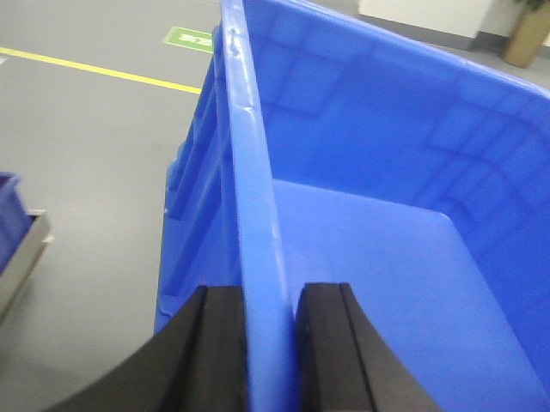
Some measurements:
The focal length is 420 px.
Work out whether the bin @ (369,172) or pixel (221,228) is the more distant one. bin @ (369,172)
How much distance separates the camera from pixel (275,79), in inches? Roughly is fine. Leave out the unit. 13
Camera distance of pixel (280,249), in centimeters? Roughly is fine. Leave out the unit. 14
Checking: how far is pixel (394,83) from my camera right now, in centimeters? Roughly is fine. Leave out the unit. 33
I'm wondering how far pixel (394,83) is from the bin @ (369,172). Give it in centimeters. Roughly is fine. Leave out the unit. 9
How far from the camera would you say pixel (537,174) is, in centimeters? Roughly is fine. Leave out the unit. 40
